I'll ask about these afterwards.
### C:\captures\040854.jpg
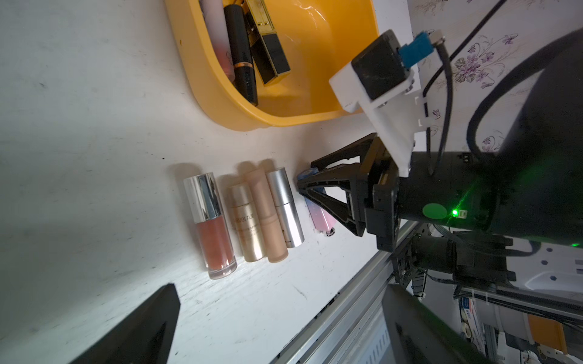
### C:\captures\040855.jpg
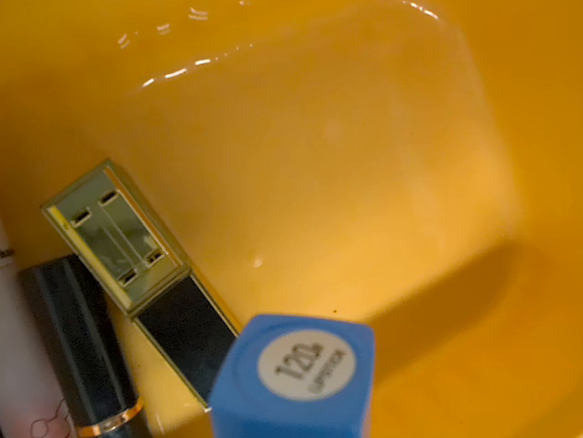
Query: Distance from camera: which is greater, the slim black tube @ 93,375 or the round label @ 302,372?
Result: slim black tube
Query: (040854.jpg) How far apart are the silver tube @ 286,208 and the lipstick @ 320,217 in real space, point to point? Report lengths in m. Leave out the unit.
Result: 0.054
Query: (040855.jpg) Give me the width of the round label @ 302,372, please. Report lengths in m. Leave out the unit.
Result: 0.013
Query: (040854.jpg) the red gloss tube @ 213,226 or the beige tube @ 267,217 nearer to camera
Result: red gloss tube
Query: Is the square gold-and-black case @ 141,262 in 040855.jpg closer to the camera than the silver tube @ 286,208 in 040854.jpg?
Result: Yes.
